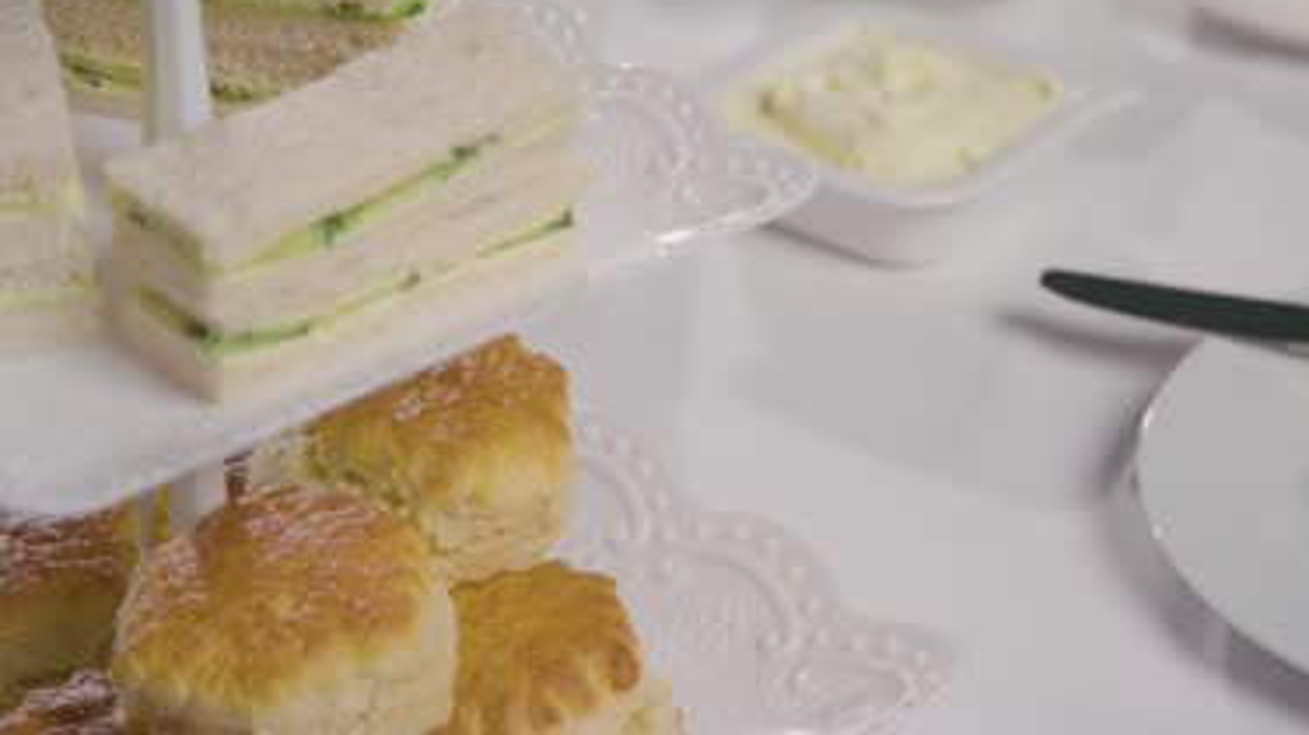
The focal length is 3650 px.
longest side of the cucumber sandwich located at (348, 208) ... 4 inches
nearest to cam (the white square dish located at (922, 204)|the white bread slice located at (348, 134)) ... The white bread slice
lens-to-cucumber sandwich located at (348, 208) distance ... 27 inches
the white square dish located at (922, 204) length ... 4 inches
